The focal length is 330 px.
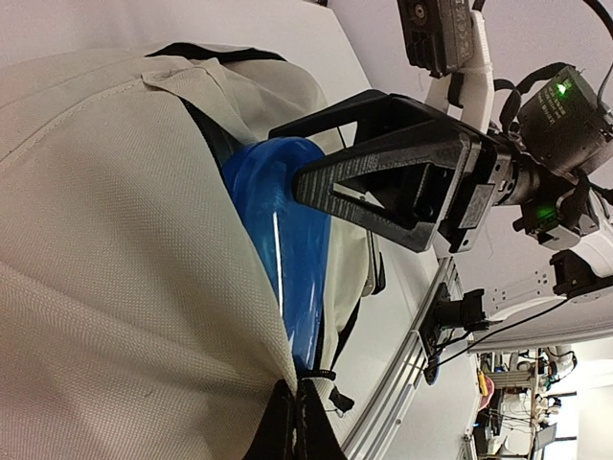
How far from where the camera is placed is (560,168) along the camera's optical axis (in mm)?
162

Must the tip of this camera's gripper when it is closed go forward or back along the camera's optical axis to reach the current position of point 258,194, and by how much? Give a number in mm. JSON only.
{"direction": "forward", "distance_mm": 45}

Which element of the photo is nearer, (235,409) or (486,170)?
(235,409)

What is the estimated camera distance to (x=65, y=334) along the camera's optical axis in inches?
3.29

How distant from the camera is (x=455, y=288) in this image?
79.4 centimetres

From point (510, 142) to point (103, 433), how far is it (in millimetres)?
267

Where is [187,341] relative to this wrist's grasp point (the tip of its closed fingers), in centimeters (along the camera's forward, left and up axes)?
(1.0, 3.9, 1.1)

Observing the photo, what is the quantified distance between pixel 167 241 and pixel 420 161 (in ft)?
0.355

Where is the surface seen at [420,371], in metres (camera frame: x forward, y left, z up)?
(0.577, -0.243, -0.294)

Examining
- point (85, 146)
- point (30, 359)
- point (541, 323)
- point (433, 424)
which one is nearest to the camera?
point (30, 359)

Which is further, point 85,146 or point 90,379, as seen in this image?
point 85,146

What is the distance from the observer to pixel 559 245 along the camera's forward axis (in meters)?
0.216

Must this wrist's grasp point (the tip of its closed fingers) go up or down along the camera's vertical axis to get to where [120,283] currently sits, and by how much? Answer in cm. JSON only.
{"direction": "up", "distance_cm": 3.1}

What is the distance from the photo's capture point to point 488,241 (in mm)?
724

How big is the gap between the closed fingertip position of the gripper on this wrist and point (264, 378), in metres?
0.015

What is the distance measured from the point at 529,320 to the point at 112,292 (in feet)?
3.012

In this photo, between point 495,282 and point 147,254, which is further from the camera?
point 495,282

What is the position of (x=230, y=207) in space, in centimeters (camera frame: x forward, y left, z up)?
(12.5, 2.6, 0.6)

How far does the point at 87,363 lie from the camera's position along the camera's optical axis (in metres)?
0.084

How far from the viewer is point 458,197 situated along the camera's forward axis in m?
0.154

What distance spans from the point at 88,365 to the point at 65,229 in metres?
0.049

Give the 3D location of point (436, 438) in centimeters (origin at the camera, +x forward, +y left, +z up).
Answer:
(61.5, -32.9, -51.1)

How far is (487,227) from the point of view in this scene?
0.715 meters

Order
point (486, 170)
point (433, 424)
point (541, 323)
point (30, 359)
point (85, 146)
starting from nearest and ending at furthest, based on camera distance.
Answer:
1. point (30, 359)
2. point (85, 146)
3. point (486, 170)
4. point (433, 424)
5. point (541, 323)

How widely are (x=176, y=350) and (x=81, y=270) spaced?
43 mm

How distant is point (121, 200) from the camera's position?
10.9 centimetres

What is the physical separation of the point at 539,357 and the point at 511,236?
114.02 inches
